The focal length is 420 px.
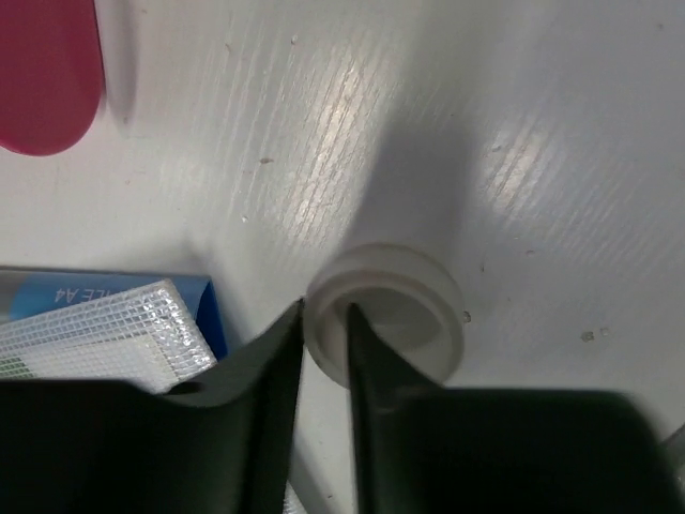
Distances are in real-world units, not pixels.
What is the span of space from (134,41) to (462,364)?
0.152 meters

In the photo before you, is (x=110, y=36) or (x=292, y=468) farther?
(x=292, y=468)

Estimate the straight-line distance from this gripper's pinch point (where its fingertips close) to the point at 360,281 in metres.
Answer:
0.024

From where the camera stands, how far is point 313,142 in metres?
0.129

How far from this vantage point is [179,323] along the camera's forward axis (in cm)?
14.5

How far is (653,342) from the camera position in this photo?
0.432ft

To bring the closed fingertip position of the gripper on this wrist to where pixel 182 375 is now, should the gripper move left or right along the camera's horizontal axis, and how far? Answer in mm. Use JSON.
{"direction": "left", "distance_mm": 52}

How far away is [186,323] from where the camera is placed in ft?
0.475

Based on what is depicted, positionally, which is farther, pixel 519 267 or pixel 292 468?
pixel 292 468

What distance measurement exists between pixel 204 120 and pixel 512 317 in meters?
0.119

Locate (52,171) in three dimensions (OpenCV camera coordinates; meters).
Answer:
(-0.108, -0.033, 0.156)

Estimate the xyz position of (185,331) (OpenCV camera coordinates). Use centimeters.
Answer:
(-5.4, 2.5, 14.6)

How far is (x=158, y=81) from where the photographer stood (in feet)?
0.430

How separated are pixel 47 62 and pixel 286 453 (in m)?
0.122

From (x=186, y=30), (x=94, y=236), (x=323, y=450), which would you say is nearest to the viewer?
(x=186, y=30)

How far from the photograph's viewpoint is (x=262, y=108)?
0.128m

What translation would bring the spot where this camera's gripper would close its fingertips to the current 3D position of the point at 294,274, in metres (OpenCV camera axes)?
(-0.011, -0.012, 0.002)

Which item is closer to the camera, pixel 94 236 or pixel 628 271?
pixel 628 271

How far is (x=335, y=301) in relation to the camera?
0.452ft

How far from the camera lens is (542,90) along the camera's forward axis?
0.108 meters

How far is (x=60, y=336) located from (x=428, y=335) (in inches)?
5.53

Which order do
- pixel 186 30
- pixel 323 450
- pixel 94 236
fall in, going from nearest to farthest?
pixel 186 30
pixel 94 236
pixel 323 450

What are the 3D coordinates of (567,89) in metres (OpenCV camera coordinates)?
(0.059, -0.044, 0.107)

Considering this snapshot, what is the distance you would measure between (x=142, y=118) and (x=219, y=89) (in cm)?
3.1

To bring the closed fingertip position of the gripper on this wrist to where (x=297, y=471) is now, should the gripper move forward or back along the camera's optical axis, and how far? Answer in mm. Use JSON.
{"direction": "forward", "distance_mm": 50}

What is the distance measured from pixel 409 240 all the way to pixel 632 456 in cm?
10.6

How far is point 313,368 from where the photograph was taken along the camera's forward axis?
0.553 feet
